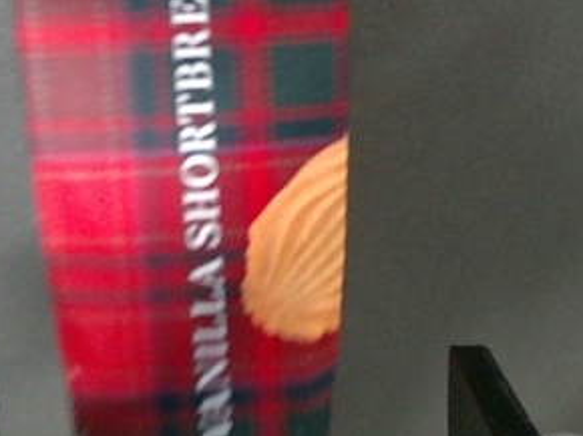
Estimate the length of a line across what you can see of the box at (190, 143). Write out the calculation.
Physical size ≈ 3.7 cm
Endpoints: (28, 146), (340, 141)
Apparent size = √((340 − 28)² + (146 − 141)²) = 312 px
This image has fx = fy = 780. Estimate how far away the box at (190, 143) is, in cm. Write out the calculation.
Depth = focal length × physical size / apparent size = 780 × 3.7 / 312 = 9.2 cm
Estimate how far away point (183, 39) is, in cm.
9.1
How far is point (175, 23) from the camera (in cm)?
9.0
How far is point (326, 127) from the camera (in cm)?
9.6
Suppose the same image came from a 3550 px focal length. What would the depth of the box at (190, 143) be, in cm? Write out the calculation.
Depth = focal length × physical size / apparent size = 3550 × 3.7 / 312 = 42.1 cm
